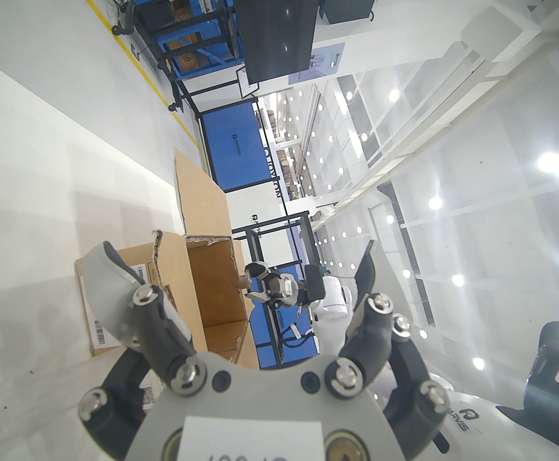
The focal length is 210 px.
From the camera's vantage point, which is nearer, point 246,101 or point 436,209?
point 246,101

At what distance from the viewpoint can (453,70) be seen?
11.871ft

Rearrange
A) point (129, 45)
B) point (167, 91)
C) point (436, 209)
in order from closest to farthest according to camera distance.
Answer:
point (129, 45), point (167, 91), point (436, 209)

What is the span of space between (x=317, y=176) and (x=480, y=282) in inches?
180.76

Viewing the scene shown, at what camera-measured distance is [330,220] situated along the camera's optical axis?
23.555ft

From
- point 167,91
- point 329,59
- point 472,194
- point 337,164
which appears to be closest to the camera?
point 167,91

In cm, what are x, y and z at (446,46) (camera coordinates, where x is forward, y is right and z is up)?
(333.0, 320.4, 337.6)

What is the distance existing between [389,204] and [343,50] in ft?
12.693

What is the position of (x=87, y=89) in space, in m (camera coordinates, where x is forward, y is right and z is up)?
(1.202, -1.123, 0.906)

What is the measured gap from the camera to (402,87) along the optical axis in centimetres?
428.1

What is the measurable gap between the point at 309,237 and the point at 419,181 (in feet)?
17.168

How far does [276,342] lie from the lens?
3.700 ft

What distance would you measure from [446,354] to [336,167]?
18.721 feet

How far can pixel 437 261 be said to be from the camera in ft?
15.248

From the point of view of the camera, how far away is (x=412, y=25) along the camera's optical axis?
112.95 inches

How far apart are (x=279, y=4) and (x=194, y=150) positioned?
201.6cm

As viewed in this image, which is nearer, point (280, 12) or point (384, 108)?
point (280, 12)

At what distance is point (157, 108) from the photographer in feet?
7.138

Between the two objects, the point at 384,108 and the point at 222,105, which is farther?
the point at 384,108

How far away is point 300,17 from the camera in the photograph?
2.009 meters

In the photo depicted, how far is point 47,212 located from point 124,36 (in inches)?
100.22

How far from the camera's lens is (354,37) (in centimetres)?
294.6

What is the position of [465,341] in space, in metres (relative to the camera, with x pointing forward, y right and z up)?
(4.246, 4.337, -2.343)
